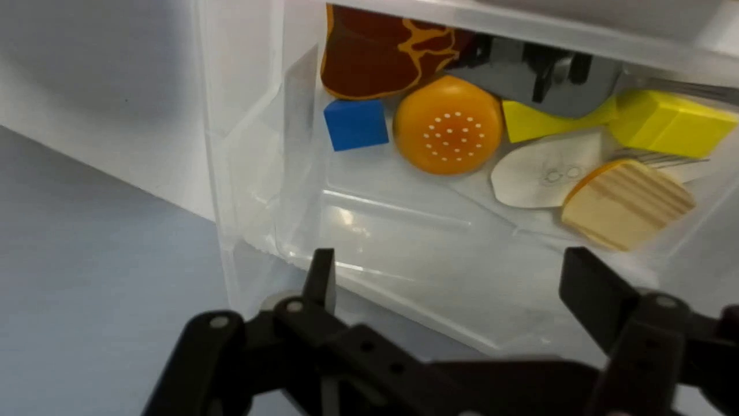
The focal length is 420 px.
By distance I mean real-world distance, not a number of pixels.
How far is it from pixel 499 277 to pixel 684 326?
0.920 ft

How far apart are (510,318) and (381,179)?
21.0cm

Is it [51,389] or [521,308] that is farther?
[521,308]

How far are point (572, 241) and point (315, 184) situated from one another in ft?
0.689

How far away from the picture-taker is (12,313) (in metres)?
0.318

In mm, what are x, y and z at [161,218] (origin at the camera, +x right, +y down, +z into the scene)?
(-205, 7, 411)

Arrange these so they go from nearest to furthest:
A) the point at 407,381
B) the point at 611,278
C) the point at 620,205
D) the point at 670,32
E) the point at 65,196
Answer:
the point at 407,381
the point at 611,278
the point at 670,32
the point at 620,205
the point at 65,196

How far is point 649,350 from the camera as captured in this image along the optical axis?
0.291 ft

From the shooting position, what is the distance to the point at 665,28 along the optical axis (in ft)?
0.730

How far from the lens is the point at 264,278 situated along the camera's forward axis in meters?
0.420

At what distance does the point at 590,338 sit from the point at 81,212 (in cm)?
50.0

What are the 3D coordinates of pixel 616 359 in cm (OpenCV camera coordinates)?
(5.0, 3.0, 8.6)

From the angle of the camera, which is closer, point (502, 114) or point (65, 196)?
point (502, 114)

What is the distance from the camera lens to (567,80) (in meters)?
0.236

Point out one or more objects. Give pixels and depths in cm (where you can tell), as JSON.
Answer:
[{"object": "clear bin", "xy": [398, 237]}, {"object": "blue block", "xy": [357, 125], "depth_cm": 26.7}]

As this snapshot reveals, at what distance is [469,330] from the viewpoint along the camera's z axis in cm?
46.0

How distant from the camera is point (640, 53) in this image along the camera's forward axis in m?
0.230

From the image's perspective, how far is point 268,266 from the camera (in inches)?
16.85
